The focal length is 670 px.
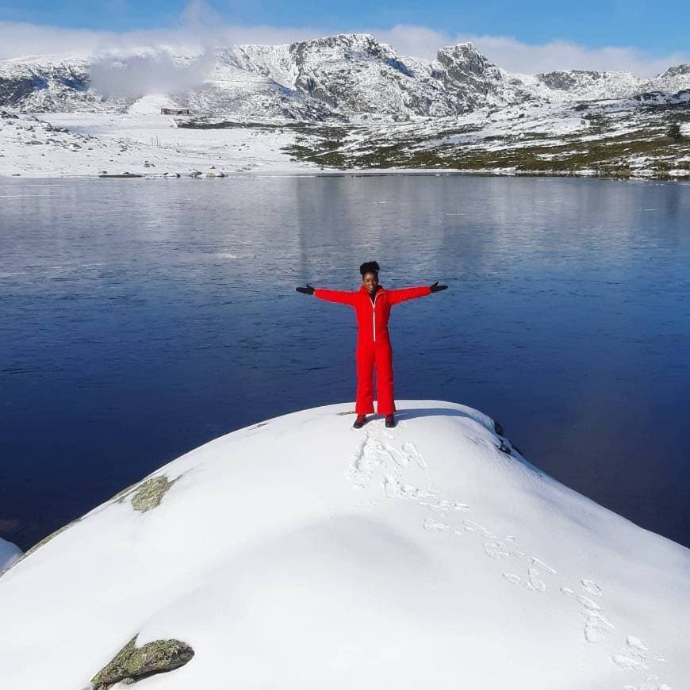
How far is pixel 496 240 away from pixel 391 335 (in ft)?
53.3

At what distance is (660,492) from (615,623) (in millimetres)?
5756

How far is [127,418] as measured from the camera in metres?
12.5

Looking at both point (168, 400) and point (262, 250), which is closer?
point (168, 400)

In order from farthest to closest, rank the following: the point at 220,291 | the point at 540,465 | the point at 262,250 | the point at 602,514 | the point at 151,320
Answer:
the point at 262,250 → the point at 220,291 → the point at 151,320 → the point at 540,465 → the point at 602,514

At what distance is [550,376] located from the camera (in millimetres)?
14273

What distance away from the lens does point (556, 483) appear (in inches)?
317

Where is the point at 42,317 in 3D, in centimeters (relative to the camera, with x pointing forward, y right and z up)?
(1850, -835, 75)

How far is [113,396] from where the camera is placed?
13297 mm

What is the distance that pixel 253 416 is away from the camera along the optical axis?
40.7 feet

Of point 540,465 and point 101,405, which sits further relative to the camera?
point 101,405

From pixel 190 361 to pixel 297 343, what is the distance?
8.85 ft

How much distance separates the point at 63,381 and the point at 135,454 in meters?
3.79

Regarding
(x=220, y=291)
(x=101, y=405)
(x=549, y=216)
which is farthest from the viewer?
(x=549, y=216)

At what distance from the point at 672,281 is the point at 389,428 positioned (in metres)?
17.7

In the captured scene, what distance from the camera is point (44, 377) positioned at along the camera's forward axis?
1419 centimetres

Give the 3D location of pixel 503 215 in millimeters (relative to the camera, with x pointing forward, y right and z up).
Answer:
(41875, 9880, 8098)

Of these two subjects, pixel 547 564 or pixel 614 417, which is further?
pixel 614 417

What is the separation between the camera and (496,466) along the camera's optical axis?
7355 mm

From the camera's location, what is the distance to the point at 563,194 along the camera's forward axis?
185 ft

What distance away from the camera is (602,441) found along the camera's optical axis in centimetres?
1148

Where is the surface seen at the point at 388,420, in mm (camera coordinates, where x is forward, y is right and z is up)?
(8375, 540, -946)

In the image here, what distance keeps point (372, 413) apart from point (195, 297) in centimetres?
1306
